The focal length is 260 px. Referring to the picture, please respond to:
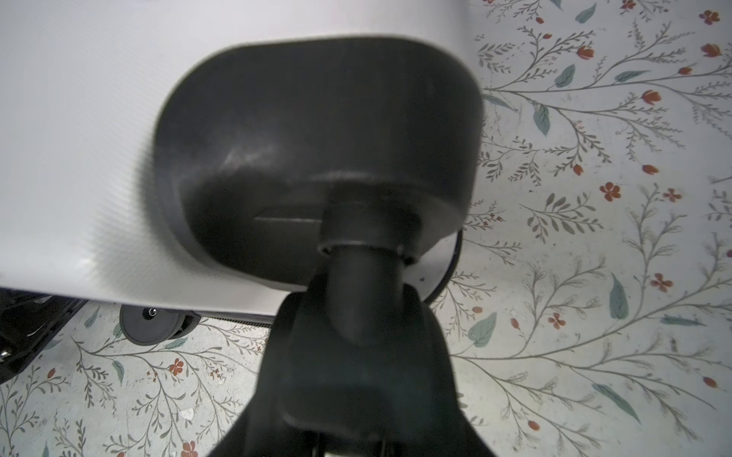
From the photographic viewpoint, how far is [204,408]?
253mm

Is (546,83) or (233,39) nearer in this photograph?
(233,39)

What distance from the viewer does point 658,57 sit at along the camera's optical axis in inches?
10.25

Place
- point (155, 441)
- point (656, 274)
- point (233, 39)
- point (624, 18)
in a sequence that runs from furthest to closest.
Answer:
point (624, 18) > point (155, 441) > point (656, 274) > point (233, 39)

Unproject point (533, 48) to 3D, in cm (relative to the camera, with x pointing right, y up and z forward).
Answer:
(20.4, 18.4, 28.9)

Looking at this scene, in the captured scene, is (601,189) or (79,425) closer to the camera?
(601,189)

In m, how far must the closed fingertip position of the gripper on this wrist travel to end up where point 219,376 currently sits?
0.232

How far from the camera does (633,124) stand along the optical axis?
9.76 inches

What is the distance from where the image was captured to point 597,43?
10.89 inches

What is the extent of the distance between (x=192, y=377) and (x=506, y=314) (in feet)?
1.022

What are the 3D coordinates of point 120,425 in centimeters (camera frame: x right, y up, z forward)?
(-24.0, -19.6, 26.4)

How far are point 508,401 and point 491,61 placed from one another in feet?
1.062

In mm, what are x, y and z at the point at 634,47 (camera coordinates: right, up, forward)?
(294, 171, 268)

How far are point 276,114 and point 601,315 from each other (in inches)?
11.49

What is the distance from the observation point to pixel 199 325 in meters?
0.277

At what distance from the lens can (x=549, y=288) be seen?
22.6cm

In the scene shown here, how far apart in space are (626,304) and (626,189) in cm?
9.7

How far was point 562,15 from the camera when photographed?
293 millimetres

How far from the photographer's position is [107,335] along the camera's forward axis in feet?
0.966

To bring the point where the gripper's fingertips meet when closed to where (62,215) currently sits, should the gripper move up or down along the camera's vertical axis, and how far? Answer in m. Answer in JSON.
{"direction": "up", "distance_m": 0.052}

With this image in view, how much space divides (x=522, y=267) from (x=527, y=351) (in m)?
0.067

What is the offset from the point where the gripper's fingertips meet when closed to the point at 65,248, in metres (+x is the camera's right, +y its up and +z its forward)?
(-0.059, 0.045, -0.041)

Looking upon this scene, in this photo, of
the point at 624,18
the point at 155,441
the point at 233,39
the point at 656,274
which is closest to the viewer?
the point at 233,39

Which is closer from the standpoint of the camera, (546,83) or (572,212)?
(572,212)

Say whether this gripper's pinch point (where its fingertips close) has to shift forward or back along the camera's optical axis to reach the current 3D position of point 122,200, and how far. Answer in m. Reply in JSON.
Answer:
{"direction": "back", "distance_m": 0.040}

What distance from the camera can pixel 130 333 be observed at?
240 mm

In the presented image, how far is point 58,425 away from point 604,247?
572 mm
